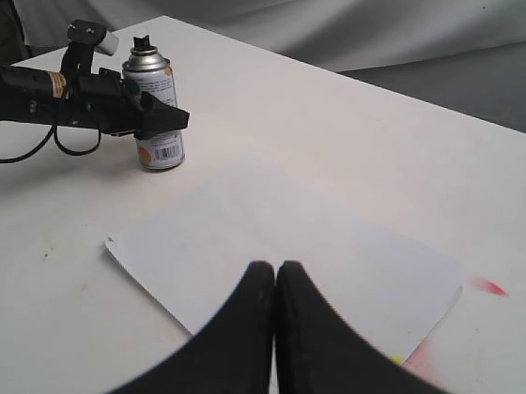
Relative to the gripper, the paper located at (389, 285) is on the right.
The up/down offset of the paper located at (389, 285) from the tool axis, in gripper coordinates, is 6.6 inches down.
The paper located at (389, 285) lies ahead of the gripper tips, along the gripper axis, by 11.0 inches.
